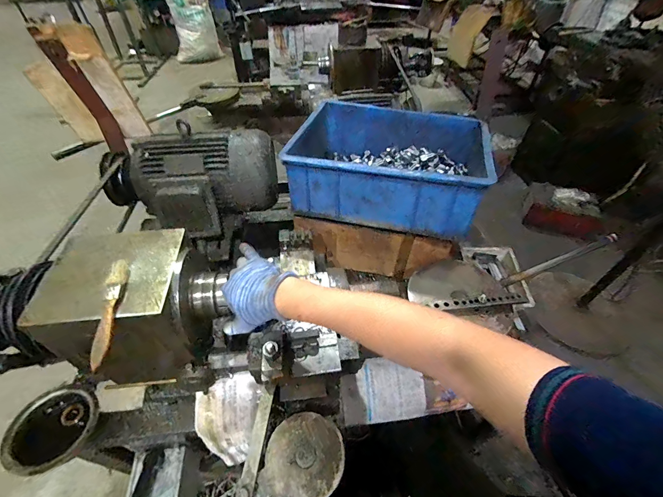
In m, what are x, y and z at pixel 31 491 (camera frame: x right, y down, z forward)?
(-1.016, 0.824, 1.080)

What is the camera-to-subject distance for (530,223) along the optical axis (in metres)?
2.183

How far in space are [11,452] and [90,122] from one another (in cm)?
75.2

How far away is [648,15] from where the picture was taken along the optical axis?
158.7cm

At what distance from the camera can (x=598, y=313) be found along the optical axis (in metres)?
1.568

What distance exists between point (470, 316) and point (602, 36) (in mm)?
2056

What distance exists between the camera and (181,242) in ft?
1.575

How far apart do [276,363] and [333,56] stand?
113.5cm

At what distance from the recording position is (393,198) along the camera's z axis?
24.37 inches

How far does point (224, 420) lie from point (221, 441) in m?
0.047

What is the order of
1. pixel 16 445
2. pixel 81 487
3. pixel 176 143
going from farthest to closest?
pixel 81 487, pixel 176 143, pixel 16 445

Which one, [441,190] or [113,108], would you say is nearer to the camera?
[441,190]

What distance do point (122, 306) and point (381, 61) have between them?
48.27 inches

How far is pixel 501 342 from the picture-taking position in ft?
0.934

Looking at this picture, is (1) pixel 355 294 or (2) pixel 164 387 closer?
(1) pixel 355 294

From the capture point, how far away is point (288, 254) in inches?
25.41

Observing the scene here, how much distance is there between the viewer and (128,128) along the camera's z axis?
858mm

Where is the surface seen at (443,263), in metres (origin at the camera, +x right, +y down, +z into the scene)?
(0.233, 0.030, 0.661)

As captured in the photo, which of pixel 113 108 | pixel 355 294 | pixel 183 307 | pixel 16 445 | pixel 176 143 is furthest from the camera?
pixel 113 108

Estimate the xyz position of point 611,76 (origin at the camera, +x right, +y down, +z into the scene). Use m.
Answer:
(1.341, -0.823, 1.524)

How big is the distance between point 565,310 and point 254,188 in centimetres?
171.5

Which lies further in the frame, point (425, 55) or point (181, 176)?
point (425, 55)

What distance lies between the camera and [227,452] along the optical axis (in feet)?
2.095
